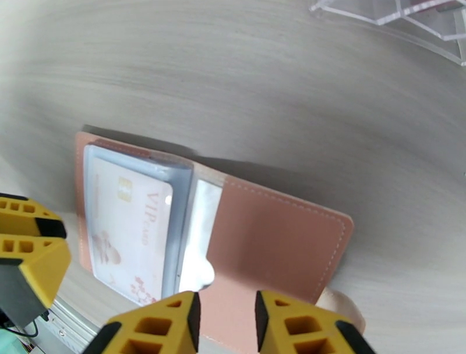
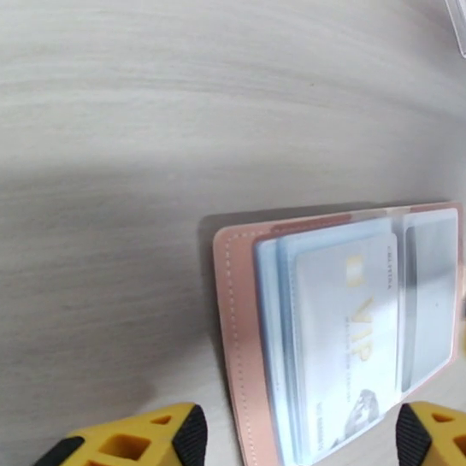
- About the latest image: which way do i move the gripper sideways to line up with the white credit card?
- right
